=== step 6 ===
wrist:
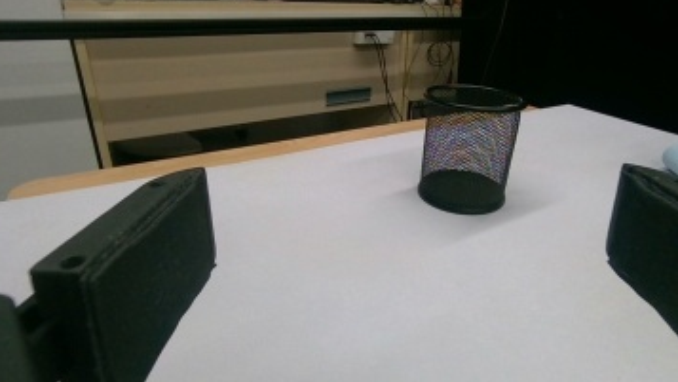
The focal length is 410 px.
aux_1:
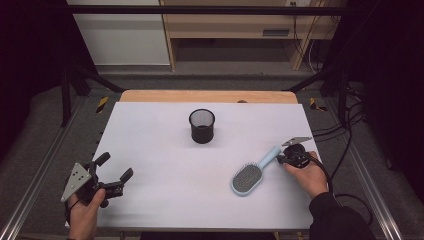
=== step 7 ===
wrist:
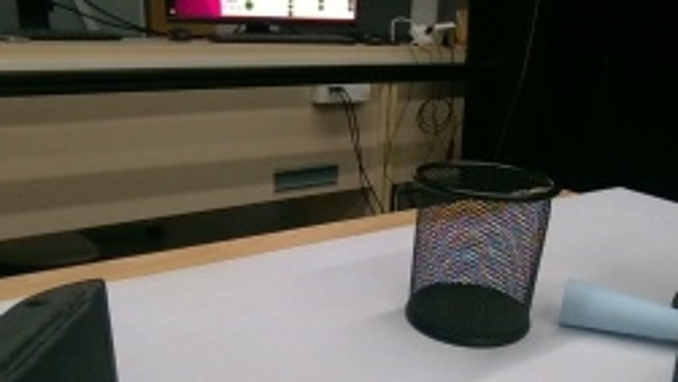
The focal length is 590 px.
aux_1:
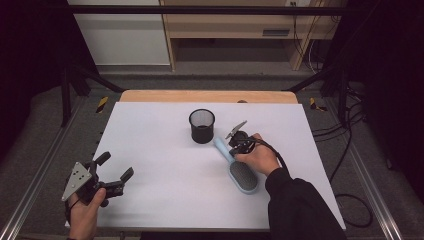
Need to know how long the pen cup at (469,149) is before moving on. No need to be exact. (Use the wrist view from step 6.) Roughly 5 inches.
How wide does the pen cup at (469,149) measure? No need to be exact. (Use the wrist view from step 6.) Roughly 3 inches.
